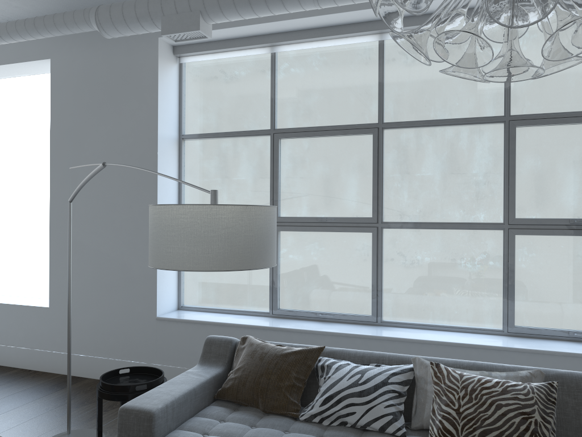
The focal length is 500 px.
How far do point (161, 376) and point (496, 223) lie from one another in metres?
2.51

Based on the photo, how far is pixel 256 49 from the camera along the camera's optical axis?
13.9 ft

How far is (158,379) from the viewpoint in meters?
2.78

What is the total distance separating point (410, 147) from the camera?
65.4 ft

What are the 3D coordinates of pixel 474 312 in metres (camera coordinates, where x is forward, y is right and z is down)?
(20.15, 7.33, 3.74)

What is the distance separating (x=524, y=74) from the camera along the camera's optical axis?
0.89 m

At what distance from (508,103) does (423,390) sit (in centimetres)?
219

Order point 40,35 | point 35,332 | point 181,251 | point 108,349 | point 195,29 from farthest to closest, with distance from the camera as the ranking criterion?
point 35,332 → point 108,349 → point 40,35 → point 195,29 → point 181,251

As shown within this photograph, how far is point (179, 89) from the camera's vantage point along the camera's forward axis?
453cm

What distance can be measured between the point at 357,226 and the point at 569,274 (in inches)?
783

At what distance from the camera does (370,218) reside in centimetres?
394

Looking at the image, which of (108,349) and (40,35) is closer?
(40,35)

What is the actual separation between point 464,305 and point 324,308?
19.4 ft

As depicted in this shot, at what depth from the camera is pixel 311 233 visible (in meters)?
18.3

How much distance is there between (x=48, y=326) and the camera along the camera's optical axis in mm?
4630

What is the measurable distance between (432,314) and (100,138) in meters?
17.3

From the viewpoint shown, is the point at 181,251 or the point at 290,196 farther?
the point at 290,196

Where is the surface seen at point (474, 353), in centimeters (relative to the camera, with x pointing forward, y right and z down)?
(338, 123, 90)

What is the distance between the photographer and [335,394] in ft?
8.32

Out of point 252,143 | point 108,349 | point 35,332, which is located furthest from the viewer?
point 252,143

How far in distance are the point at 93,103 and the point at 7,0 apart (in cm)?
104

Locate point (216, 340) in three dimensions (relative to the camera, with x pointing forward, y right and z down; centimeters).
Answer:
(312, -46, 76)

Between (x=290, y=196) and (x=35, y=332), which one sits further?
(x=290, y=196)
